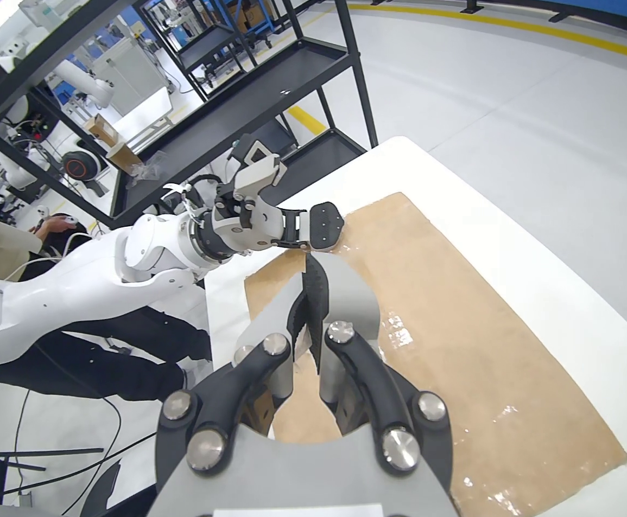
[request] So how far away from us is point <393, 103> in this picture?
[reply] 63.7 in
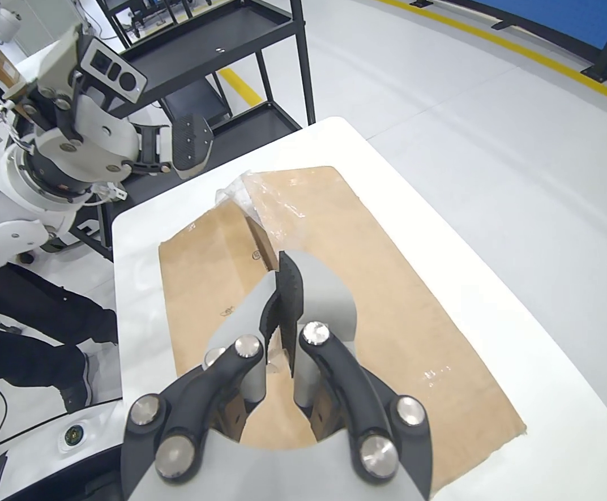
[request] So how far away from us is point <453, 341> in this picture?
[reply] 8.5 in
